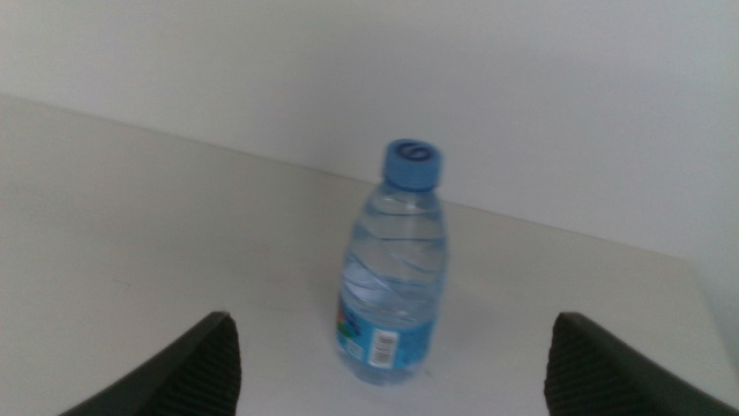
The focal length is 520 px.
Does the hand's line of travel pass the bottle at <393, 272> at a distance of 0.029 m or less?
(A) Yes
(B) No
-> (B) No
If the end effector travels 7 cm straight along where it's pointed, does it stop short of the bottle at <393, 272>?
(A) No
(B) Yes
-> (B) Yes
